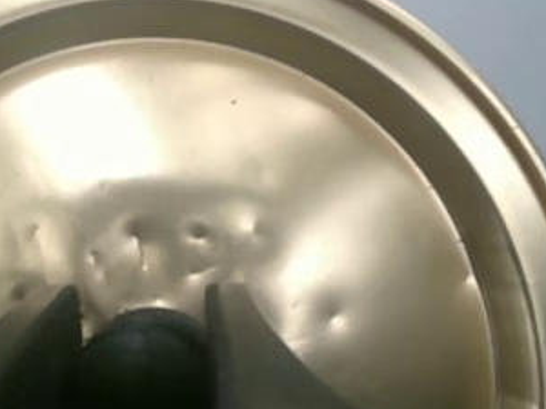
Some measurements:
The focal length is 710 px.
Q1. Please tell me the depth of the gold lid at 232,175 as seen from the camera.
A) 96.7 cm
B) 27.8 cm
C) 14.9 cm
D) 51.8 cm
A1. C

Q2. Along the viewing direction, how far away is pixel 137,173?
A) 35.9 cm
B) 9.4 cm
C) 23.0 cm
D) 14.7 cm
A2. D

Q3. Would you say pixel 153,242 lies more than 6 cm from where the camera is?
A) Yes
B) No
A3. A

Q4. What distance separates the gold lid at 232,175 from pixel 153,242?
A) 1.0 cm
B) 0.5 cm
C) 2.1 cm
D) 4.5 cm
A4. C

